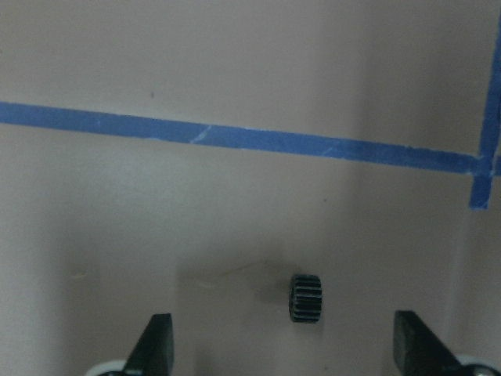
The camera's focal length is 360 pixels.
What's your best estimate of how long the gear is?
Approximately 2.2 centimeters.

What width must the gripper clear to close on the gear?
Approximately 1.5 centimeters.

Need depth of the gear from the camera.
Approximately 16.8 centimeters.

